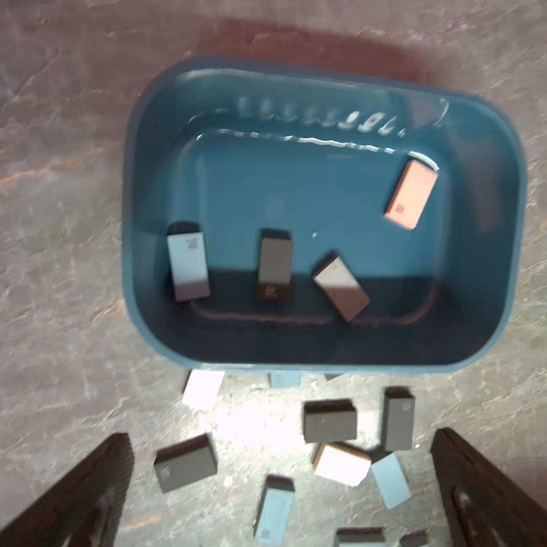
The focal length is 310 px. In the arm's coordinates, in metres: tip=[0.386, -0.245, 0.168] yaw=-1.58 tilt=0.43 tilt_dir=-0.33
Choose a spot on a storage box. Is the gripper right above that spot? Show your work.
Storage box: pixel (131, 199)
Spot straight below the gripper: (257, 338)
Offset right in the picture ≈ -0.070 m
Offset up in the picture ≈ 0.082 m
Picture right, in the arm's axes = (cos(yaw), sin(yaw)) = (cos(-1.58), sin(-1.58)) = (-0.009, -1.000)
Picture up, in the arm's axes = (-sin(yaw), cos(yaw)) = (1.000, -0.009)
Move = offset right × picture right + offset up × picture up = -0.070 × (-0.009, -1.000) + 0.082 × (1.000, -0.009) = (0.083, 0.069) m
New position = tip + move = (0.386, -0.245) + (0.083, 0.069) = (0.469, -0.176) m
Length of the move = √(0.083² + 0.069²) = 0.108 m
Lined up (within 0.02 m)? 0.108 ≥ 0.02, so no
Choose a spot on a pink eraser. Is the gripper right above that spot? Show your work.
Pink eraser: pixel (410, 194)
Spot straight below the gripper: (257, 338)
Offset right in the picture ≈ 0.122 m
Offset up in the picture ≈ 0.097 m
Picture right, in the arm's axes = (cos(yaw), sin(yaw)) = (cos(-1.58), sin(-1.58)) = (-0.009, -1.000)
Picture up, in the arm's axes = (-sin(yaw), cos(yaw)) = (1.000, -0.009)
Move = offset right × picture right + offset up × picture up = 0.122 × (-0.009, -1.000) + 0.097 × (1.000, -0.009) = (0.096, -0.123) m
New position = tip + move = (0.386, -0.245) + (0.096, -0.123) = (0.482, -0.368) m
Length of the move = √(0.096² + (-0.123)²) = 0.156 m
Lined up (within 0.02 m)? 0.156 ≥ 0.02, so no
